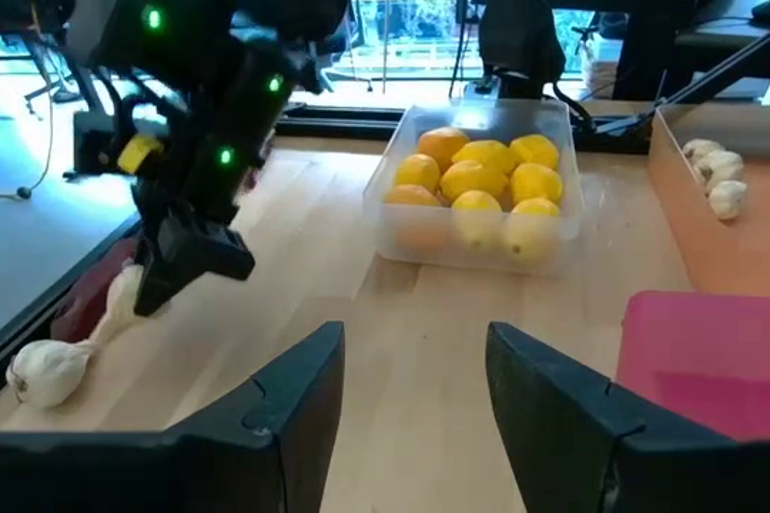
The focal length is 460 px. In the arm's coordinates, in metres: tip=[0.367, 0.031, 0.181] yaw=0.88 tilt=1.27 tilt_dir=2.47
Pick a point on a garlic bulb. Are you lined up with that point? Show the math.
Garlic bulb: pixel (730, 191)
Spot straight below the gripper: below the image
Offset right in the image ≈ 0.299 m
Offset up in the image ≈ 0.288 m
Image right, in the arm's axes = (cos(yaw), sin(yaw)) = (cos(0.88), sin(0.88)) = (0.637, 0.771)
Image up, in the arm's axes = (-sin(yaw), cos(yaw)) = (-0.771, 0.637)
Move = offset right · image right + offset up · image up = 0.299 · (0.637, 0.771) + 0.288 · (-0.771, 0.637) = (-0.032, 0.414) m
Goal = tip + move = (0.367, 0.031) + (-0.032, 0.414) = (0.335, 0.445) m
Length of the move = √((-0.032)² + 0.414²) = 0.415 m
Lined up (within 0.02 m)? 0.415 ≥ 0.02, so no
